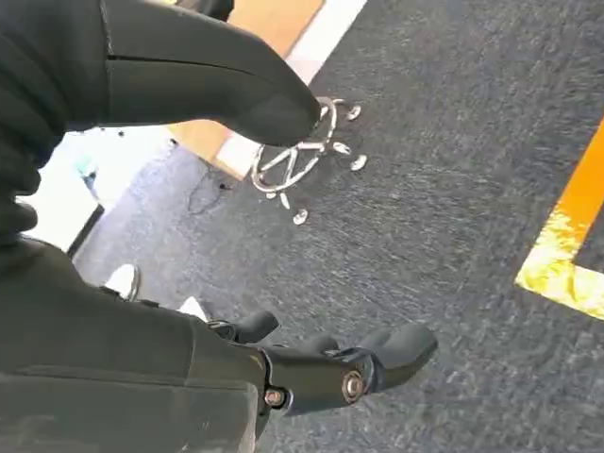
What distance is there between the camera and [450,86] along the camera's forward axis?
2.888 ft

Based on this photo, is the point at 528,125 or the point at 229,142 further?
the point at 229,142

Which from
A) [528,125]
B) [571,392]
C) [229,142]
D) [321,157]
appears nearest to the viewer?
[571,392]

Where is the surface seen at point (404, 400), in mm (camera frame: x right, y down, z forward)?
(163, 276, 636)

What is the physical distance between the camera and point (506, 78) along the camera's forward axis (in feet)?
2.559

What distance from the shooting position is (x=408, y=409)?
62.5 cm

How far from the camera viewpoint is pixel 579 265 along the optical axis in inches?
21.51

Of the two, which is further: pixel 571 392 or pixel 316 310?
pixel 316 310

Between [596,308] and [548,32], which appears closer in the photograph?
[596,308]

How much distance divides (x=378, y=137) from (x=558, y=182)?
0.439 metres

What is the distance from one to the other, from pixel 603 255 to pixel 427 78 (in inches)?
22.69

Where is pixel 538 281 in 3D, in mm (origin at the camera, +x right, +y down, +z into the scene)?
(343, 80, 575)

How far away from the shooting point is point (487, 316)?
0.605m

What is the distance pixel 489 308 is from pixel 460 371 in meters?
0.105

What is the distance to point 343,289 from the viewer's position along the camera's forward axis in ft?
2.739

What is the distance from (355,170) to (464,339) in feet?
1.610

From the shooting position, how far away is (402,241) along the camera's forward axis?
2.571ft

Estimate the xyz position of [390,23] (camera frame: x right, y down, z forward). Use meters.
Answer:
(0.254, -0.583, 1.157)

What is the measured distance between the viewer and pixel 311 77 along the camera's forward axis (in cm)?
137.6

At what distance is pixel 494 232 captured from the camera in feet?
2.156

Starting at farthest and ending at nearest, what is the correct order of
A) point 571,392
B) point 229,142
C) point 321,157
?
point 229,142 > point 321,157 > point 571,392

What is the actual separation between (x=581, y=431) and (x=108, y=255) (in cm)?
213.4

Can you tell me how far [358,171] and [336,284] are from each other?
0.933 feet
